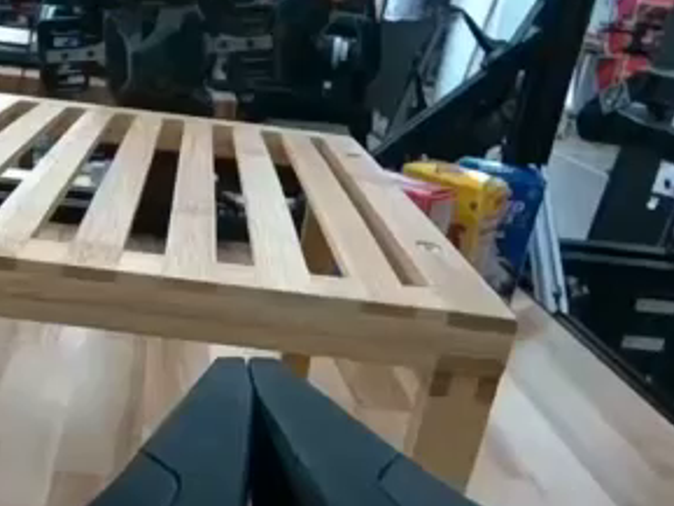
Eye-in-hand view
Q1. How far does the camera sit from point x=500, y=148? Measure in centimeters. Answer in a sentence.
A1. The distance from the camera to point x=500, y=148 comes out to 81.7 cm.

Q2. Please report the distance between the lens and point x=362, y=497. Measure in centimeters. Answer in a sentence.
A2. The distance from the camera to point x=362, y=497 comes out to 6.7 cm.

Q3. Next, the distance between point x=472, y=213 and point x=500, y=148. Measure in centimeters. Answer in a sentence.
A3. Taking depth into account, point x=472, y=213 and point x=500, y=148 are 22.4 cm apart.

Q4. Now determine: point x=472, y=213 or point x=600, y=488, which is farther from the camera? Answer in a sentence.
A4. Of the pair point x=472, y=213 and point x=600, y=488, the one farther out is point x=472, y=213.

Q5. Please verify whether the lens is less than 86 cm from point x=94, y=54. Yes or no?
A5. yes

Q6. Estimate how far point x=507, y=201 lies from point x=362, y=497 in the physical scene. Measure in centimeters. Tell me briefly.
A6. Going straight from point x=362, y=497 to point x=507, y=201 covers 60.0 cm.

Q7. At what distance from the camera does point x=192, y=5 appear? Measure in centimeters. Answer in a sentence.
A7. Relative to the camera, point x=192, y=5 sits at a depth of 57.1 cm.

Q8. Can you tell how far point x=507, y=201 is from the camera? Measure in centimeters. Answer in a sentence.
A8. From the look of it, point x=507, y=201 is 64.9 cm from the camera.

